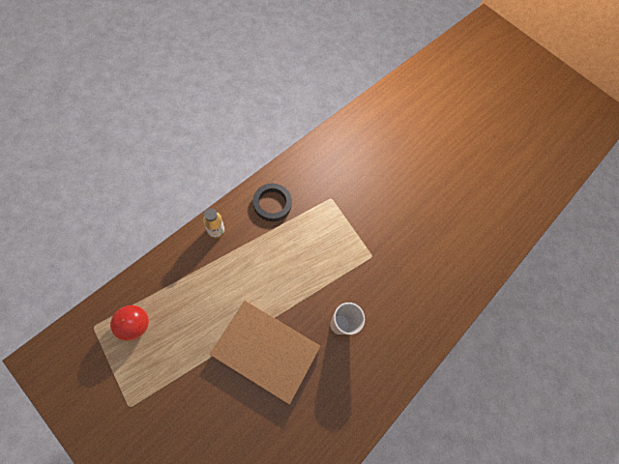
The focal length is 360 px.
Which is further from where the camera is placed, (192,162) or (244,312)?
(192,162)

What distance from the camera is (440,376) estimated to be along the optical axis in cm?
176.5

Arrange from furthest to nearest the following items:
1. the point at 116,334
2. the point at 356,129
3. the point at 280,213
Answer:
1. the point at 356,129
2. the point at 280,213
3. the point at 116,334

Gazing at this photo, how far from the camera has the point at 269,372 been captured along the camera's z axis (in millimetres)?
824

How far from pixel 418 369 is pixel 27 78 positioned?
2.583 meters

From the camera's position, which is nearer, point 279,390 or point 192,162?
point 279,390

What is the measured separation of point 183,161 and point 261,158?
1.436 ft

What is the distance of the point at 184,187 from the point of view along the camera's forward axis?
6.477 ft

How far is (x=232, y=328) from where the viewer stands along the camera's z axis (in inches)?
33.46

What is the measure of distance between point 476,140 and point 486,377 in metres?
1.231

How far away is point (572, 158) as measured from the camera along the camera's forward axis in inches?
47.29

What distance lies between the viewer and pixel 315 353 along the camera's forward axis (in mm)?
851

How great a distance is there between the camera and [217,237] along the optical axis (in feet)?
3.100

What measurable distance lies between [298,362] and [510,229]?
732mm

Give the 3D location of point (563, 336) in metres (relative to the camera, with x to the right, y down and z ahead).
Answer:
(1.344, 0.555, 1.913)

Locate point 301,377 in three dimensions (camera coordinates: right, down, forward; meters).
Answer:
(-0.019, 0.333, 0.828)

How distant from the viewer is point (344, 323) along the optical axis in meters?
0.910
